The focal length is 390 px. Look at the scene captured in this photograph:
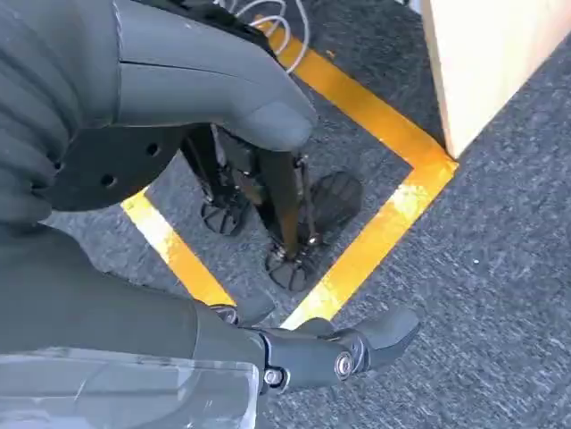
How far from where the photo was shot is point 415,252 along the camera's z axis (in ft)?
2.137

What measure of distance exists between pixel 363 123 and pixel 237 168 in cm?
36.1

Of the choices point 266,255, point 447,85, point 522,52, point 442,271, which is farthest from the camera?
point 266,255

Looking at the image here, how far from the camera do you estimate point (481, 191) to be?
62.3cm

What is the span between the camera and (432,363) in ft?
1.993

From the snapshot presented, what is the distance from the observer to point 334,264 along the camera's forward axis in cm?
70.9

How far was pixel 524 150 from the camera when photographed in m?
0.606

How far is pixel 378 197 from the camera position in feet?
2.289

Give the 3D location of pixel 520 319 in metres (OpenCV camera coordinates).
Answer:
(0.365, 0.163, 0.568)

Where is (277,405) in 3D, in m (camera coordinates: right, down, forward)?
(-0.013, 0.343, 0.692)

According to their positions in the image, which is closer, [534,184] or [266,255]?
[534,184]

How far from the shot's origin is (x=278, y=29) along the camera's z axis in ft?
2.870

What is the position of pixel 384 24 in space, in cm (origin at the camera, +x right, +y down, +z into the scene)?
(20.0, -38.5, 76.9)

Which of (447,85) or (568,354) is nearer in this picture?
(447,85)

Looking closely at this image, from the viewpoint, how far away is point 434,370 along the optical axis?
60.5 cm

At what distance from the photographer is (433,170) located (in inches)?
26.15

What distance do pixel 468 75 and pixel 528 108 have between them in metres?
0.246

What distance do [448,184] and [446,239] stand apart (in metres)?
0.097

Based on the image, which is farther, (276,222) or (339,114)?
(339,114)

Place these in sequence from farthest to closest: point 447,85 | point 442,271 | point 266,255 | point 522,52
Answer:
point 266,255
point 442,271
point 522,52
point 447,85

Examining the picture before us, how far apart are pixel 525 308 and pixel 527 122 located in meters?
0.304

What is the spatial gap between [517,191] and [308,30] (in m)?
0.545

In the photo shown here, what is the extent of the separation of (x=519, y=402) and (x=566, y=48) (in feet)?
1.885
